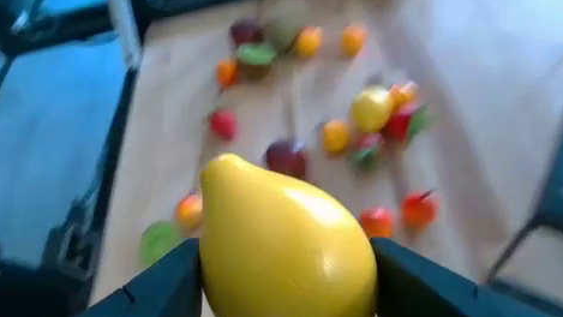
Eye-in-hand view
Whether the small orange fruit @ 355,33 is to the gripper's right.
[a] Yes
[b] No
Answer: a
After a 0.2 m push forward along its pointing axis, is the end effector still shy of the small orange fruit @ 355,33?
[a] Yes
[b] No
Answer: a
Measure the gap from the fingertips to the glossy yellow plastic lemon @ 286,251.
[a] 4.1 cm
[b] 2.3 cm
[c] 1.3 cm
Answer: b
